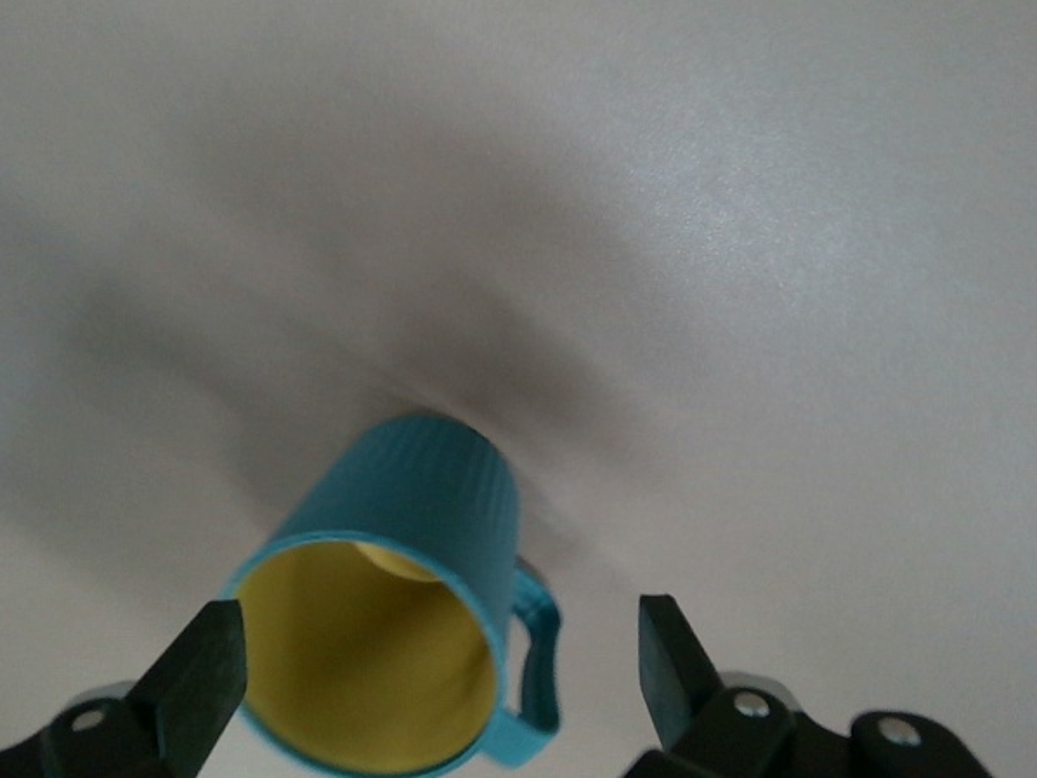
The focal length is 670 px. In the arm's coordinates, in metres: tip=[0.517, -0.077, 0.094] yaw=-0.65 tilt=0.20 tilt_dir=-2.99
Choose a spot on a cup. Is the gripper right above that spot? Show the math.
Cup: pixel (380, 596)
Going straight down, the gripper lands at: (446, 596)
Gap right in the image ≈ -0.040 m
Gap up in the image ≈ -0.050 m
Image right, in the arm's axes = (cos(yaw), sin(yaw)) = (cos(-0.65), sin(-0.65)) = (0.796, -0.605)
Image up, in the arm's axes = (-sin(yaw), cos(yaw)) = (0.605, 0.796)
Move = gap right × image right + gap up × image up = -0.040 × (0.796, -0.605) + (-0.050) × (0.605, 0.796) = (-0.062, -0.016) m
Goal = tip + move = (0.517, -0.077) + (-0.062, -0.016) = (0.455, -0.093) m
Distance to move = √((-0.062)² + (-0.016)²) = 0.064 m
Lined up (within 0.02 m)? 0.064 ≥ 0.02, so no
